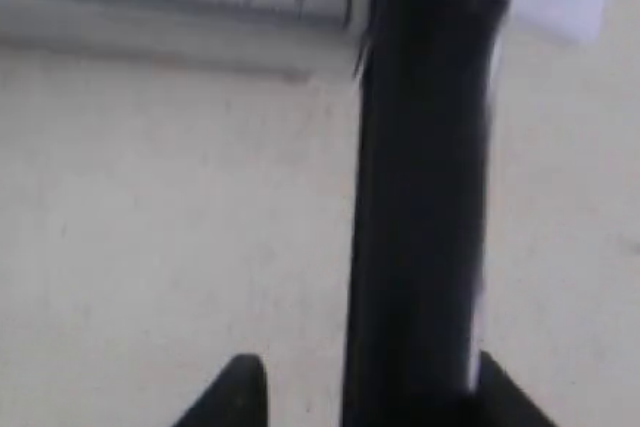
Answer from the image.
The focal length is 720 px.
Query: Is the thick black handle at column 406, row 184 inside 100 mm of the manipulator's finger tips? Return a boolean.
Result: true
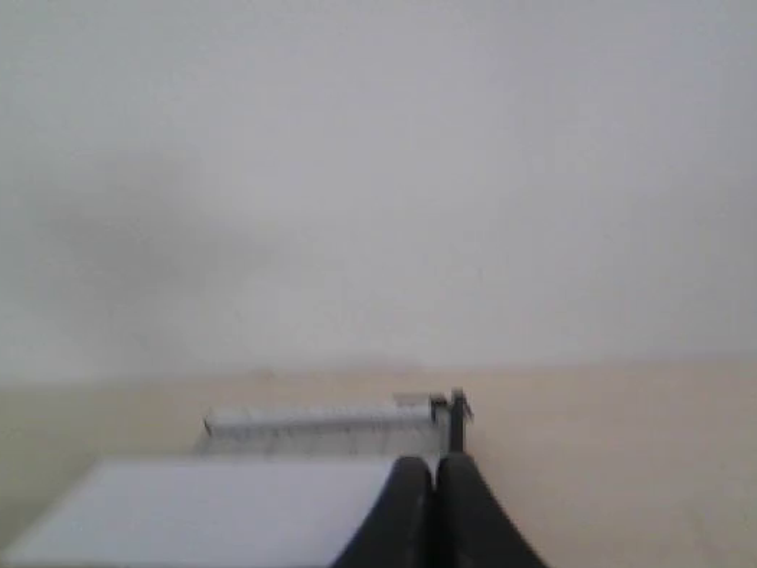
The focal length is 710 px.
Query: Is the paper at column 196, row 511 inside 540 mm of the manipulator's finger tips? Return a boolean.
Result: true
